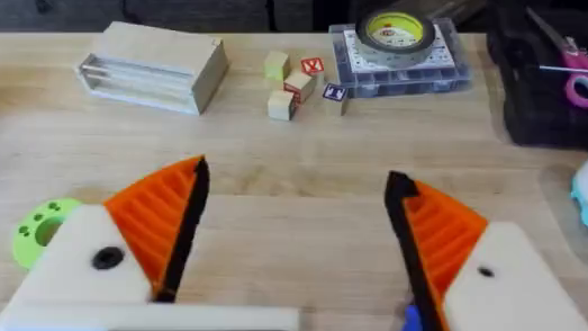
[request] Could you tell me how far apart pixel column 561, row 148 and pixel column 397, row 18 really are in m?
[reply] 0.288
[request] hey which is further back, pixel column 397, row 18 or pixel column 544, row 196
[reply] pixel column 397, row 18
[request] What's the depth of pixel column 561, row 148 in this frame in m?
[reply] 0.534
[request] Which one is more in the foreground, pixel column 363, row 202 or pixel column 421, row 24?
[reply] pixel column 363, row 202
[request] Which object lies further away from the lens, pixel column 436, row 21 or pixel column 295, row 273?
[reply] pixel column 436, row 21
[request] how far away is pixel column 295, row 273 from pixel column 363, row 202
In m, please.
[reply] 0.120
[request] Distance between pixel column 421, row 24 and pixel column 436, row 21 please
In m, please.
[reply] 0.069
